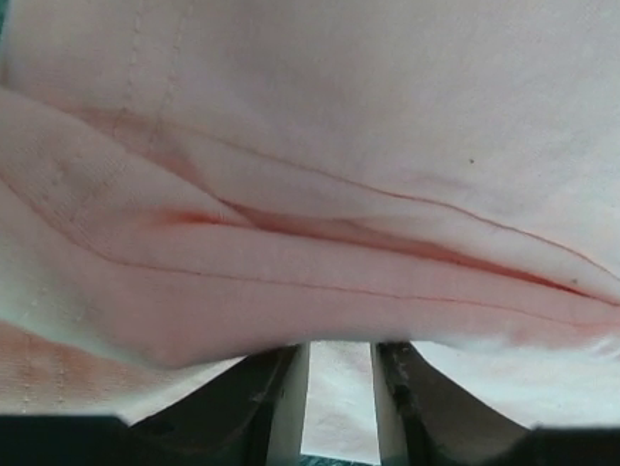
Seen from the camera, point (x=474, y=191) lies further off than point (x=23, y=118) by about 4 centimeters.
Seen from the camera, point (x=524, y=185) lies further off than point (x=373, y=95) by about 2 centimeters.
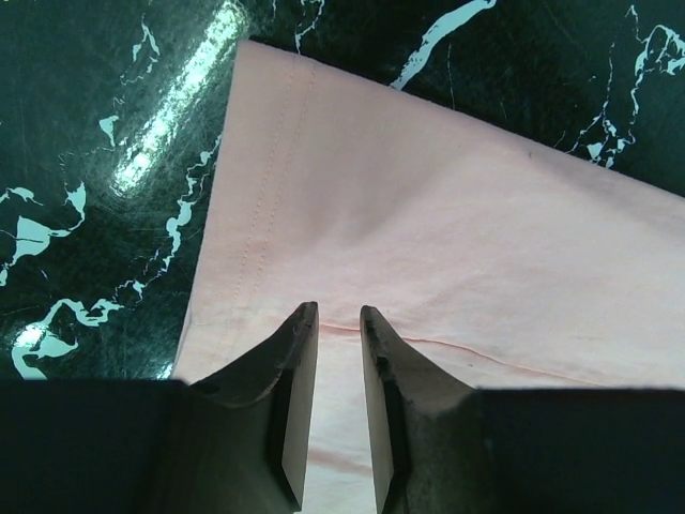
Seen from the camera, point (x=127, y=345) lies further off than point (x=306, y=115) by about 6 centimeters.
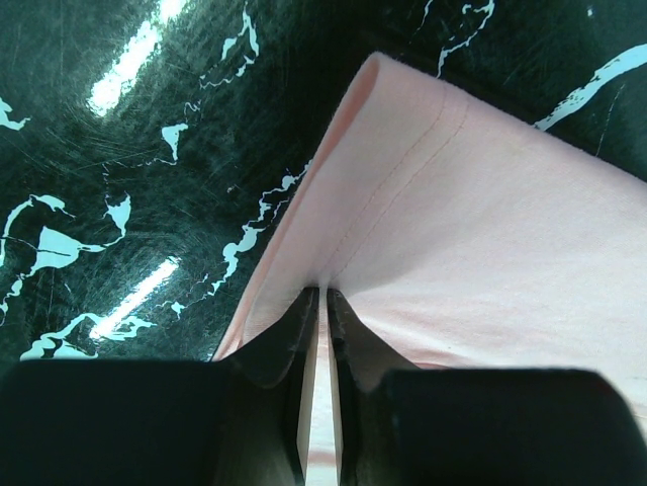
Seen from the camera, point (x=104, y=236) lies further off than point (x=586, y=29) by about 3 centimeters.
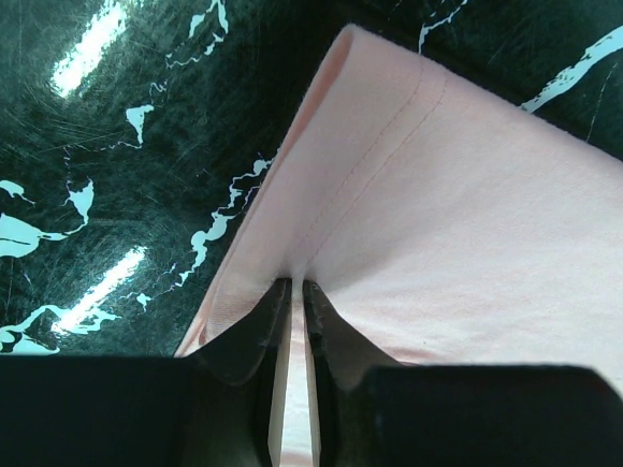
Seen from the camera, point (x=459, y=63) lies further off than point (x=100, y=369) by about 7 centimeters.
